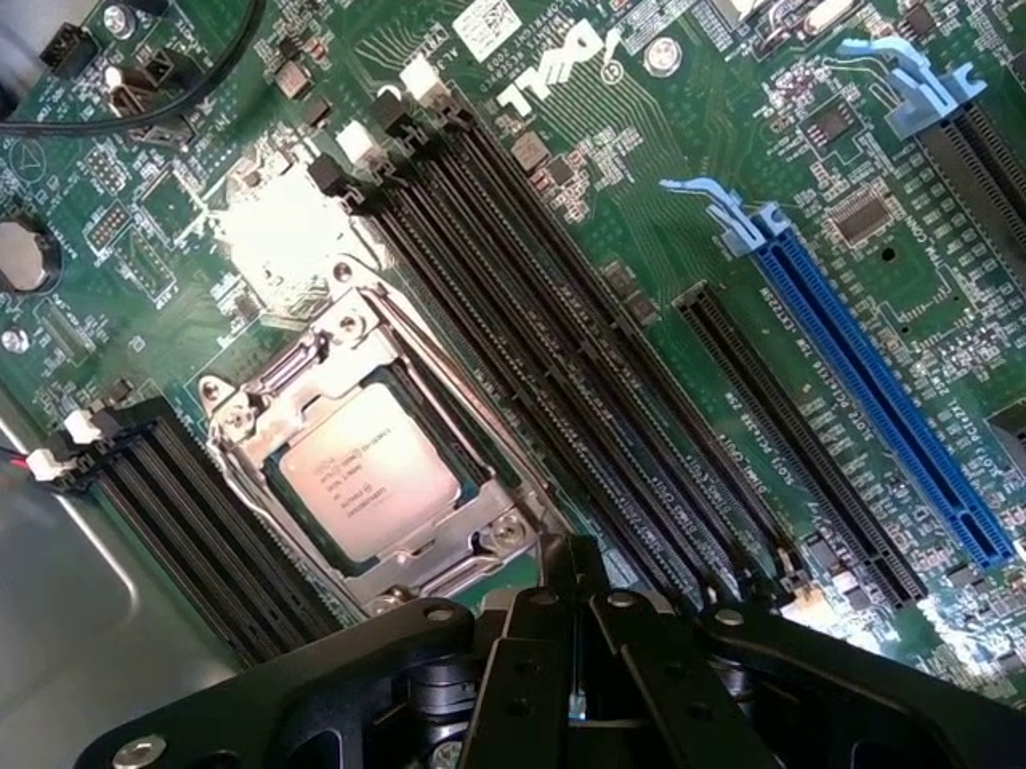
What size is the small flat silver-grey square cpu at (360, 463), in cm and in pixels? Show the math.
Physical size ≈ 3.7 cm
Edge pixels: (327, 420), (410, 530)
Size in pixels = √((410 - 327)² + (530 - 420)²) = 138 px
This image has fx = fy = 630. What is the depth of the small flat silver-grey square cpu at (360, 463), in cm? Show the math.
Depth = focal length · physical size / size in pixels = 630 · 3.7 / 138 = 16.9 cm
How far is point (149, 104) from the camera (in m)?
0.16
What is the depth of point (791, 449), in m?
0.14
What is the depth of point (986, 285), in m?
0.14
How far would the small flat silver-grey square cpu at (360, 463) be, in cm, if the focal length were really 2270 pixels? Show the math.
Depth = focal length · physical size / size in pixels = 2270 · 3.7 / 138 = 60.9 cm
